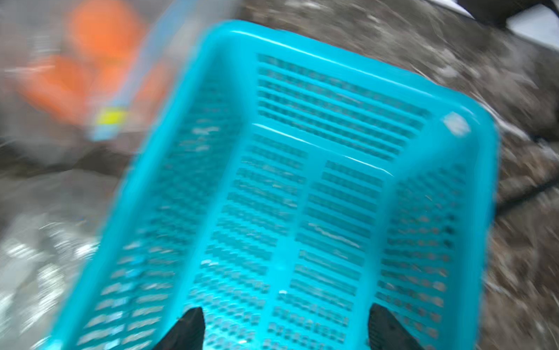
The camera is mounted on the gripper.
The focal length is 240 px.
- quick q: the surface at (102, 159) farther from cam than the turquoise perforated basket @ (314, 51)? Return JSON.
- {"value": true}
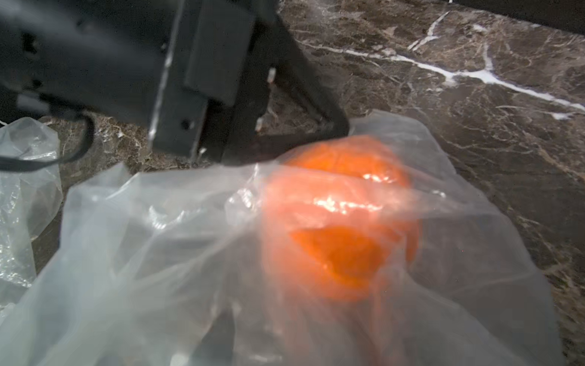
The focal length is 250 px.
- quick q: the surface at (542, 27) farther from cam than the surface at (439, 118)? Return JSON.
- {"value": true}
